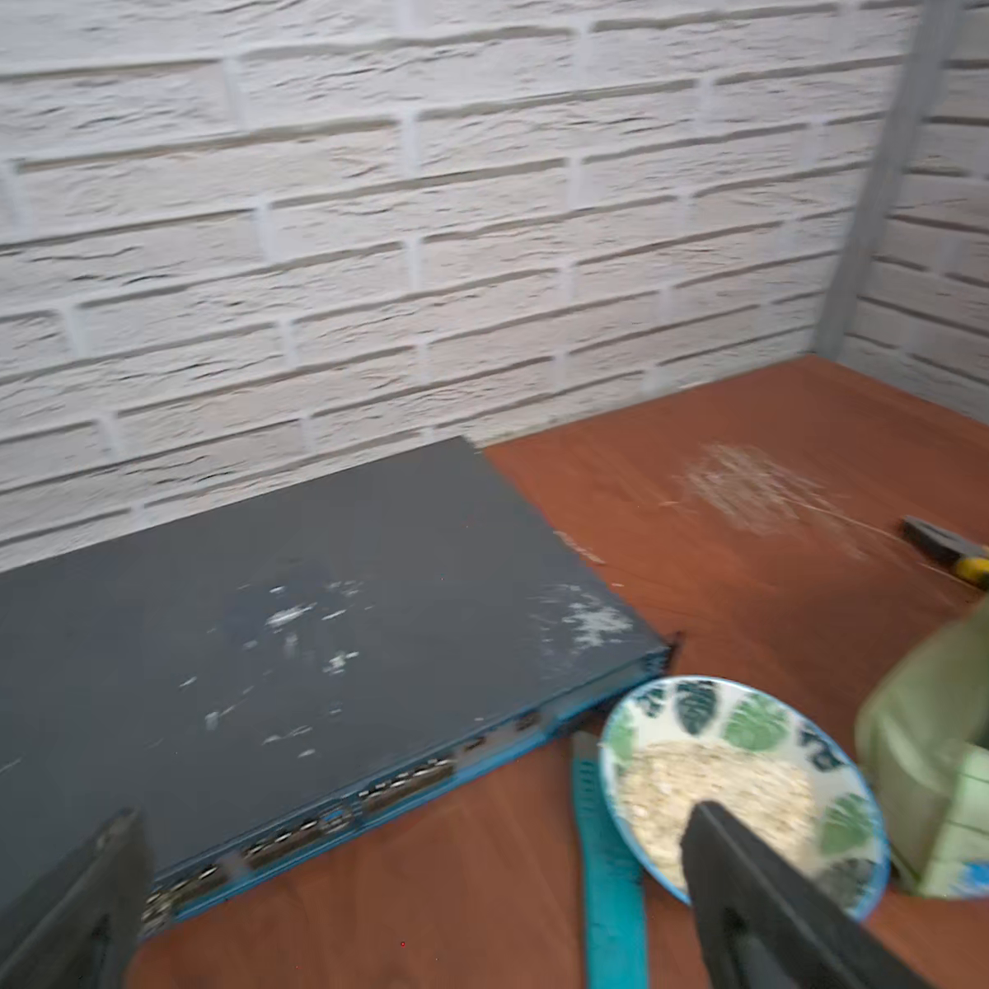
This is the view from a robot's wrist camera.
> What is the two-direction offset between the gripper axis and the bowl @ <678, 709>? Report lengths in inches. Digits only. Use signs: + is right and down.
(5.8, 5.9)
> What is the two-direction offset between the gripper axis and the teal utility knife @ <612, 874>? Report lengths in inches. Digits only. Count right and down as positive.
(3.8, 7.7)
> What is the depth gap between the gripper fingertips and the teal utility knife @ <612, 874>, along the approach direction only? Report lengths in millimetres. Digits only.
113
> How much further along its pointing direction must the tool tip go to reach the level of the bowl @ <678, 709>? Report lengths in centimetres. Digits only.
17.2
